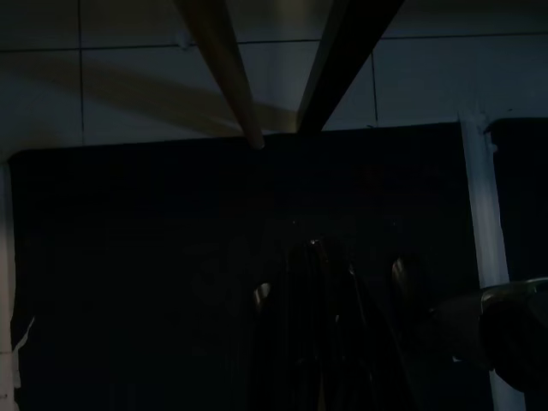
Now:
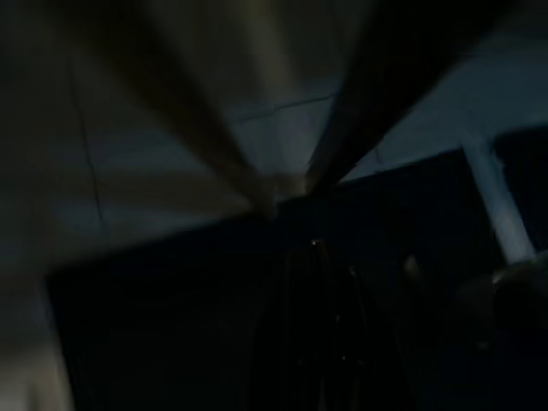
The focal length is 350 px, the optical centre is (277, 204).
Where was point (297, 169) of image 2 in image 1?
[292, 107]
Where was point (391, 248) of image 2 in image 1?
[367, 204]
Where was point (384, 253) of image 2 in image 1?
[360, 207]
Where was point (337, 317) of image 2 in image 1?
on the gripper
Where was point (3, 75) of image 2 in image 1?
out of view
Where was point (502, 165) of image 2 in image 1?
[494, 148]
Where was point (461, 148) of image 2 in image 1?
[458, 122]
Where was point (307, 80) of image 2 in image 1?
[322, 20]
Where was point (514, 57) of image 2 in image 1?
[533, 44]
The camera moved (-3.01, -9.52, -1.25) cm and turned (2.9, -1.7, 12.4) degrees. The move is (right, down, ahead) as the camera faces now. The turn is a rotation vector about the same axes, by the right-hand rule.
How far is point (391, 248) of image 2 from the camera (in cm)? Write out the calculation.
In image 1: (367, 204)
Lens distortion: small
Without the rotation = (367, 204) rotated by (-2.9, 1.7, -12.4) degrees = (378, 201)
Parallax in y = 201 − 248 = -47 px
Pixels from centre = 201 − 204 = -3 px
Depth = (focal length × move down − pixels from centre × move ahead) ÷ parallax = (350 × (-9.52) − (-3) × (-1.25)) ÷ (-47) = (-3332 − 3.75) ÷ (-47) = -3335.75 ÷ (-47) = 71.0 cm
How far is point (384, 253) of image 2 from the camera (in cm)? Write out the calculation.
In image 1: (360, 207)
Lens distortion: small
Without the rotation = (360, 207) rotated by (-2.9, 1.7, -12.4) degrees = (372, 206)
Parallax in y = 206 − 253 = -47 px
Pixels from centre = 206 − 204 = 2 px
Depth = (focal length × move down − pixels from centre × move ahead) ÷ parallax = (350 × (-9.52) − 2 × (-1.25)) ÷ (-47) = (-3332 − (-2.5)) ÷ (-47) = -3329.5 ÷ (-47) = 70.8 cm
